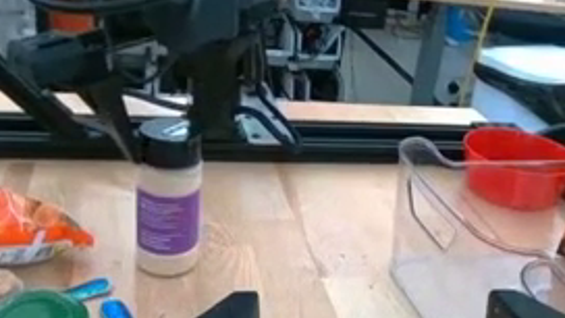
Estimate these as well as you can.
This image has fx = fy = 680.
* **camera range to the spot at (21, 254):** 18.5 in
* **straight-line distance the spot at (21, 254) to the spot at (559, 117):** 74.4 in
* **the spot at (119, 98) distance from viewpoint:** 17.1 in
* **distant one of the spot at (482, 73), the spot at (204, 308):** The spot at (482, 73)
